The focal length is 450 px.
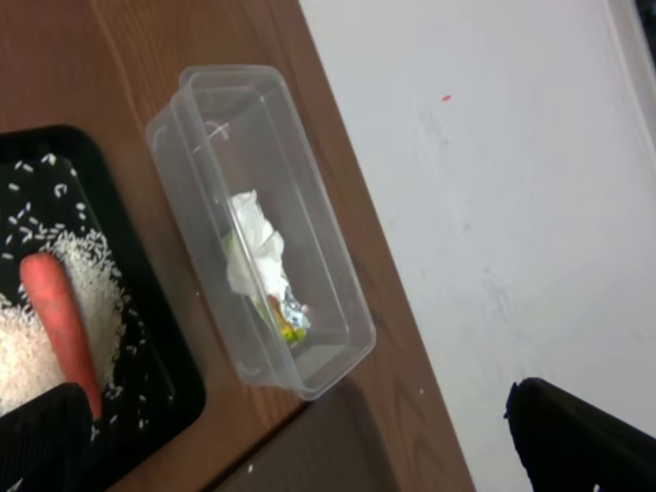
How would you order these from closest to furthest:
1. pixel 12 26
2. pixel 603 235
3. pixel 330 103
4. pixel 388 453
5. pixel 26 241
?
pixel 26 241 < pixel 12 26 < pixel 603 235 < pixel 388 453 < pixel 330 103

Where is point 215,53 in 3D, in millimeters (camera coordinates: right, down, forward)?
(-139, -237, 539)

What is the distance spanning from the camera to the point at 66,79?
395mm

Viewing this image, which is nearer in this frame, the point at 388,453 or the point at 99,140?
the point at 99,140

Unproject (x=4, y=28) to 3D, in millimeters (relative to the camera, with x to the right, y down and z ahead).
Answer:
(-279, -189, 364)

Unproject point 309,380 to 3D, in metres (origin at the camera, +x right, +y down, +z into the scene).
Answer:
(-0.019, 0.131, 0.432)

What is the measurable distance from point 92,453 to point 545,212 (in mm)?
564

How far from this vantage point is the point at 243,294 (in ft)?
1.32

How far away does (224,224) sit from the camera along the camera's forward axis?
1.281 ft

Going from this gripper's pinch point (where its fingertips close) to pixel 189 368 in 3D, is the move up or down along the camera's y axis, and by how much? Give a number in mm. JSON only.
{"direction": "down", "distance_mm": 76}

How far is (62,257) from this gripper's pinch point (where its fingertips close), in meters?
0.34

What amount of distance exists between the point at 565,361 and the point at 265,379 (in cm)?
43.5

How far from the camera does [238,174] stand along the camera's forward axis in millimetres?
521

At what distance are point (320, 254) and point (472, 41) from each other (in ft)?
1.10

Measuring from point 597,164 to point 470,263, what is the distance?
20.4cm

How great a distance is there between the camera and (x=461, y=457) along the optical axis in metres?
0.75

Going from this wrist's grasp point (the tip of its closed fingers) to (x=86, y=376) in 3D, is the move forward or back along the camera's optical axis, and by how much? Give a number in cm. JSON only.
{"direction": "forward", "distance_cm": 24.3}

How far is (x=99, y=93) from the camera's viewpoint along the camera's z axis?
415 mm

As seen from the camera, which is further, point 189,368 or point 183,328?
point 183,328

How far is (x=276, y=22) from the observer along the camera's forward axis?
641 mm

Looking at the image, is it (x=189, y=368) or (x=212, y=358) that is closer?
(x=189, y=368)

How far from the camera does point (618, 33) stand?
50.2 centimetres

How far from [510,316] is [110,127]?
569 millimetres

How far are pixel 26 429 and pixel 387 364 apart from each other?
2.041ft

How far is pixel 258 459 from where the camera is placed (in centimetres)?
46.0

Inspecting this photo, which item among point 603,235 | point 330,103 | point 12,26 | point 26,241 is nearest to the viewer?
point 26,241

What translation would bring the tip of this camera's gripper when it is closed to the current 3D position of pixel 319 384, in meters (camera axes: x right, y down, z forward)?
(-0.002, 0.097, 0.323)
